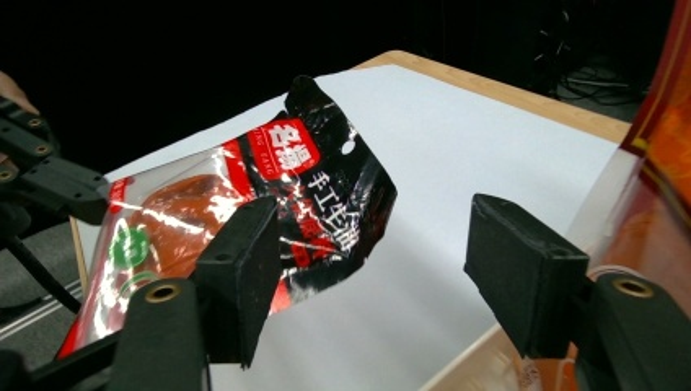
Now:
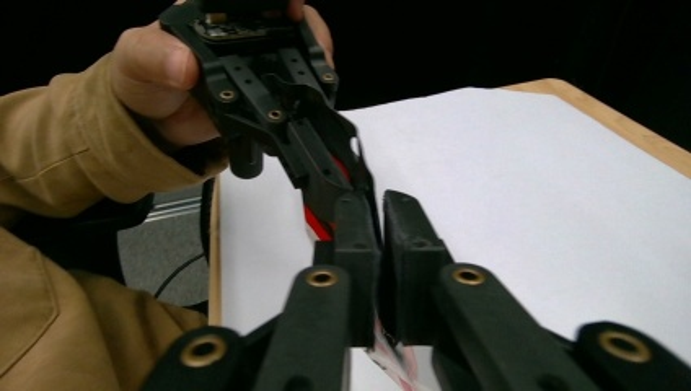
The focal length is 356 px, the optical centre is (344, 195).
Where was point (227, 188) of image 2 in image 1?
[89, 243]
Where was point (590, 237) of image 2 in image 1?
[443, 173]
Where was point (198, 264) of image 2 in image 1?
hidden
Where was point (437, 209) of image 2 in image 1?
hidden
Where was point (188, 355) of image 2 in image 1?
on the gripper
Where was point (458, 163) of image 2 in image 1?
hidden
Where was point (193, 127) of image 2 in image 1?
out of view
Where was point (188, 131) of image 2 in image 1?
out of view
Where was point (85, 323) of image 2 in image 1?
out of view
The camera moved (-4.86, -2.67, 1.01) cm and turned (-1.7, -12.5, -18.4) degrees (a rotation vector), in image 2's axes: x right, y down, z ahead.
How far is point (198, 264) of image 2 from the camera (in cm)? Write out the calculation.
In image 1: hidden, so can't triangulate
Estimated depth ≈ 118.0 cm
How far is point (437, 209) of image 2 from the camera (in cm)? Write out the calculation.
In image 1: hidden, so can't triangulate
Estimated depth ≈ 37.6 cm
